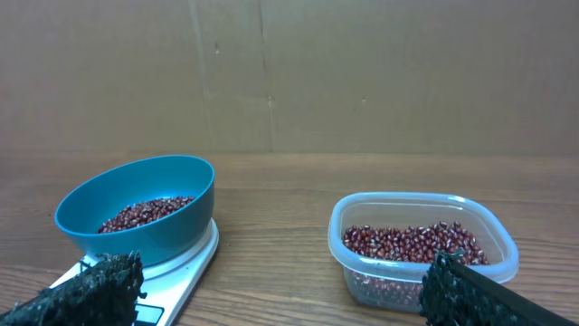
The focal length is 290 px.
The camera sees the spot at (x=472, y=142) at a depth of 560 millimeters.
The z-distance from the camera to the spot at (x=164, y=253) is 292 millimeters.
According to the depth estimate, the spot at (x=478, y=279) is 75 millimeters from the camera.
